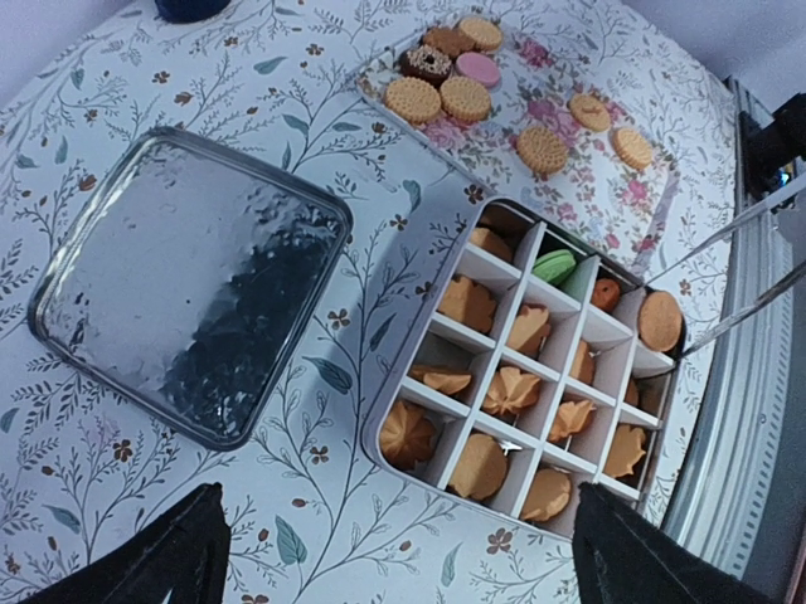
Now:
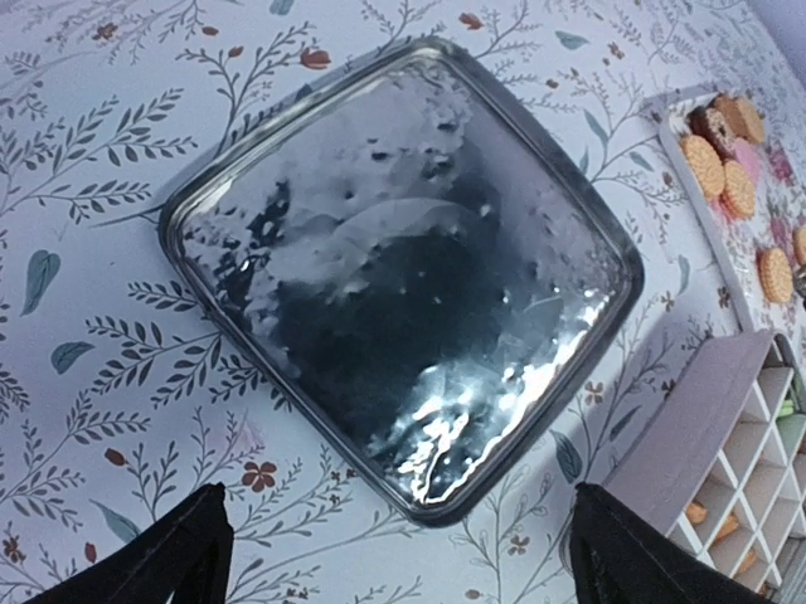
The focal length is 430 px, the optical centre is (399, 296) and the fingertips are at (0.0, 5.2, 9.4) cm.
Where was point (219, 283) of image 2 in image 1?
[70, 343]
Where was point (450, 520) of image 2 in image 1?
[242, 443]
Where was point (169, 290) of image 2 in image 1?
[47, 358]
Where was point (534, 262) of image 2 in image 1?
[252, 246]
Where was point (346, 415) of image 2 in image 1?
[157, 393]
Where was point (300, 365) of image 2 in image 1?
[122, 372]
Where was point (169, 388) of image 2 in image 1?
[62, 415]
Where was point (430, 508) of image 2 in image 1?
[231, 440]
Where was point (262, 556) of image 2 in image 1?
[142, 506]
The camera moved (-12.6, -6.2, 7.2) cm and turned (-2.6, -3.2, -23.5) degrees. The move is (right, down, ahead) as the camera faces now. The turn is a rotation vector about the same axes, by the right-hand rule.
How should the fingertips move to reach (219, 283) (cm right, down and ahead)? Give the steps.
Match in image 1: (70, 343)
Lens distortion: too large to triangulate
Depth ~ 16.8 cm
Right of the camera ~ -7.5 cm
Down from the camera ~ -0.5 cm
Offset = (right, down, depth) - fingertips = (-7.5, -0.5, 16.8) - (0.0, 5.2, 9.4) = (-7.5, -5.7, 7.4) cm
If I closed now, would that point be between the fingertips? no
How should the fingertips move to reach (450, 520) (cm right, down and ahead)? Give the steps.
Match in image 1: (242, 443)
Lens distortion: too large to triangulate
Depth ~ 16.7 cm
Right of the camera ~ 2.2 cm
Down from the camera ~ 9.6 cm
Offset = (right, down, depth) - fingertips = (2.2, 9.6, 16.7) - (0.0, 5.2, 9.4) = (2.2, 4.4, 7.3) cm
If I closed now, would that point be between the fingertips? no
